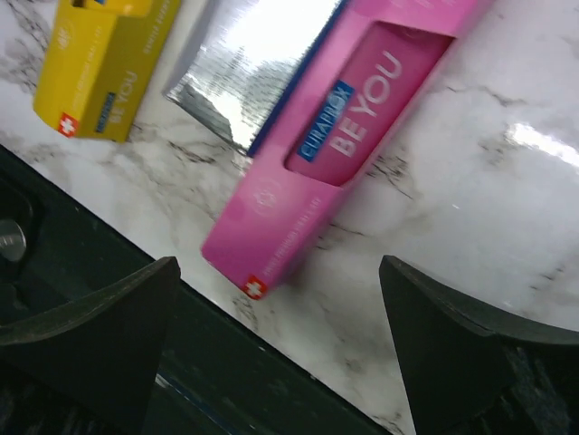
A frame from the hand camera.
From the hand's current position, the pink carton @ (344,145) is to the right.
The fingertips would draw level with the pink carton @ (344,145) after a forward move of 3 centimeters.
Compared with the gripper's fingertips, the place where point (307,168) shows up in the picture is higher.
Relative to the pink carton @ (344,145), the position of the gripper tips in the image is lower.
